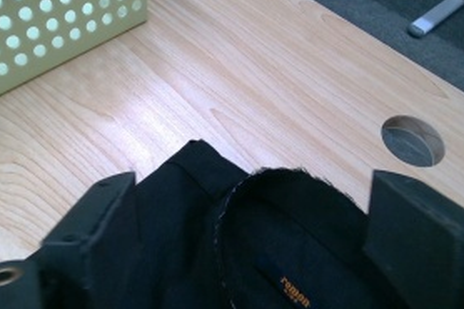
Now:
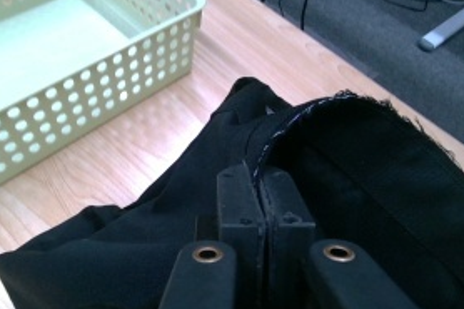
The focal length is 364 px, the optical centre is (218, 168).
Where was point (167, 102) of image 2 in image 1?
[117, 53]
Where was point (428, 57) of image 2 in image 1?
[418, 44]
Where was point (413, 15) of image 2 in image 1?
[400, 2]
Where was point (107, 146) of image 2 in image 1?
[38, 102]
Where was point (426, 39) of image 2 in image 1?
[415, 25]
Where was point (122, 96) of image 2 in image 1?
[56, 41]
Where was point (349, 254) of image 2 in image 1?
on the gripper
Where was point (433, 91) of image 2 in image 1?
hidden
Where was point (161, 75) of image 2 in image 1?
[106, 19]
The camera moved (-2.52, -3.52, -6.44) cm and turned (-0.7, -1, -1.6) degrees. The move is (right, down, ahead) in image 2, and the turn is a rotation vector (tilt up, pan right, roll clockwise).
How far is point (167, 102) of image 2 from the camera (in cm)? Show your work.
Same point in image 1: (117, 53)
Lens distortion: small
With the camera's turn undone = (117, 53) rotated by (0.7, 1, 1.6) degrees = (127, 46)
Parallax in y = 46 - 102 = -56 px
Pixels from centre = 46 - 168 = -122 px
Depth = (focal length * move down - pixels from centre * move ahead) / parallax = (364 * (-3.52) - (-122) * (-6.44)) / (-56) = (-1281.28 - 785.68) / (-56) = -2066.96 / (-56) = 36.9 cm
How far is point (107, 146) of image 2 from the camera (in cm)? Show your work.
Same point in image 1: (38, 102)
Lens distortion: small
With the camera's turn undone = (38, 102) rotated by (0.7, 1, 1.6) degrees = (47, 93)
Parallax in x = 47 - 107 = -60 px
Pixels from centre = 47 - 218 = -171 px
Depth = (focal length * move right - pixels from centre * move ahead) / parallax = (364 * (-2.52) - (-171) * (-6.44)) / (-60) = (-917.28 - 1101.24) / (-60) = -2018.52 / (-60) = 33.6 cm
